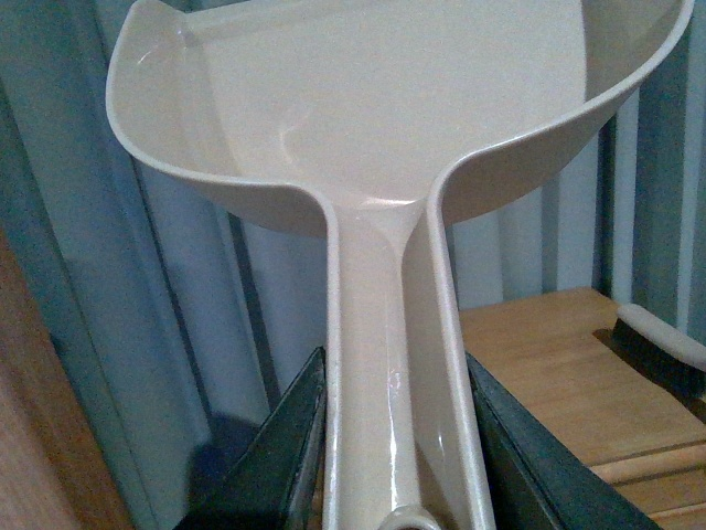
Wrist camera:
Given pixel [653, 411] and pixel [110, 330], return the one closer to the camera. pixel [653, 411]
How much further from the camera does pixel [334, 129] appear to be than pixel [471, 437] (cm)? approximately 13.1 centimetres
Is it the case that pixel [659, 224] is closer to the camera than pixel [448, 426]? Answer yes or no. no
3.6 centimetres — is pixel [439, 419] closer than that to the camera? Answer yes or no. no
